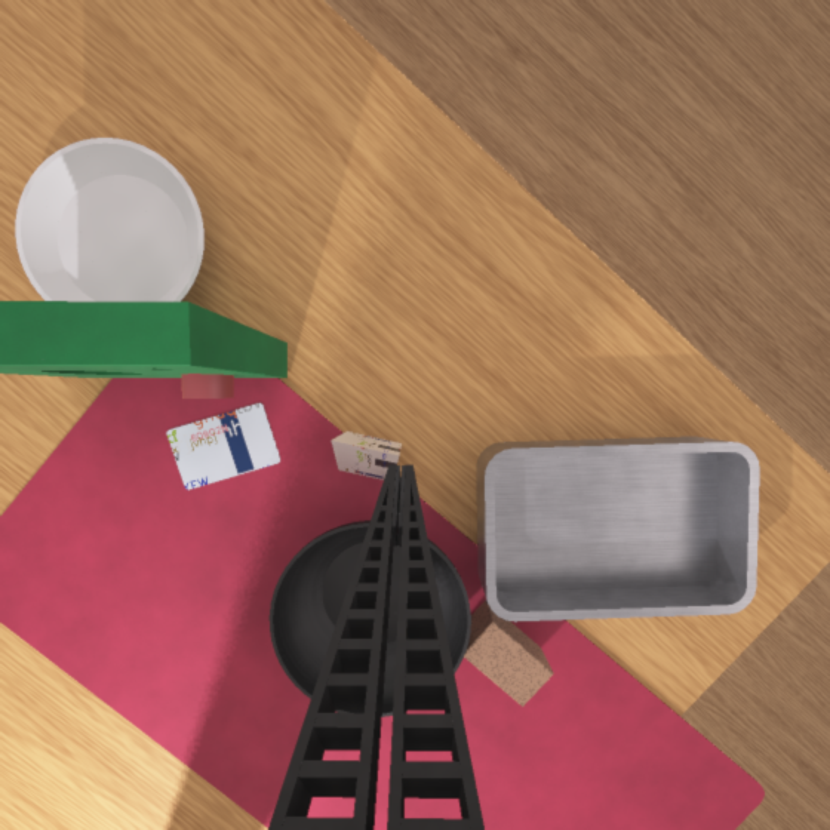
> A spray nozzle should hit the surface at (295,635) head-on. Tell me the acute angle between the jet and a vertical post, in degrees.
58 degrees
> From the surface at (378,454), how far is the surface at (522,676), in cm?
22 cm
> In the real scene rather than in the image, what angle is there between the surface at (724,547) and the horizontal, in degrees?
88 degrees
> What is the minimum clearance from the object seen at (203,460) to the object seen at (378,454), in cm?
5 cm
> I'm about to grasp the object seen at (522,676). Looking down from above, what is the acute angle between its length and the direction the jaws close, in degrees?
42 degrees
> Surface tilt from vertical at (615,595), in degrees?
2 degrees
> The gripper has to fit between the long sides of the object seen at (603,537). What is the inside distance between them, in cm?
12 cm
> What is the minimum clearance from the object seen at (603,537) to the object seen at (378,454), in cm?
7 cm
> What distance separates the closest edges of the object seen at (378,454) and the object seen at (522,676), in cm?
13 cm
